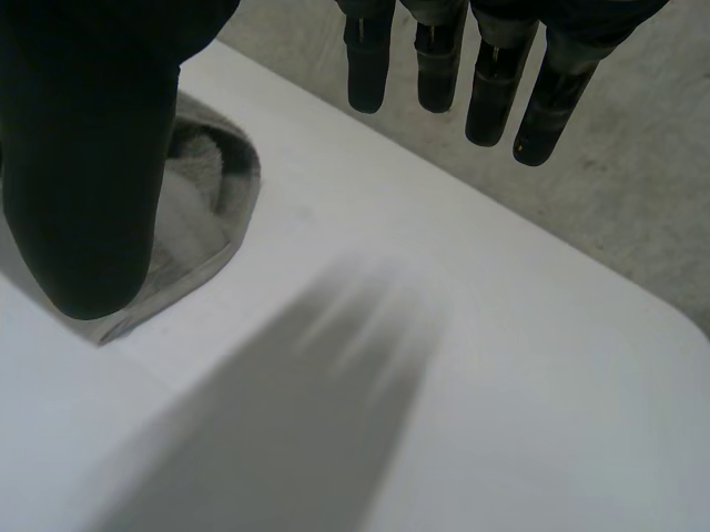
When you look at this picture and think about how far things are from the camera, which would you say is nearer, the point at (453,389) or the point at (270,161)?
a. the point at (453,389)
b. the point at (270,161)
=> a
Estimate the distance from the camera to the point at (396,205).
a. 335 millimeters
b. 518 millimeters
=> b
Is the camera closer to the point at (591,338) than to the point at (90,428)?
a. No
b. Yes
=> a
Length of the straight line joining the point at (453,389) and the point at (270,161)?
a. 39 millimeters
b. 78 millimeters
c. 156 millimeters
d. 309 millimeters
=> d
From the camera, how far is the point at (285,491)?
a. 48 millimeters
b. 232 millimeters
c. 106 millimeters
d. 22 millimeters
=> b
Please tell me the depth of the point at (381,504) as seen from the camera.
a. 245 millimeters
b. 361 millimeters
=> a
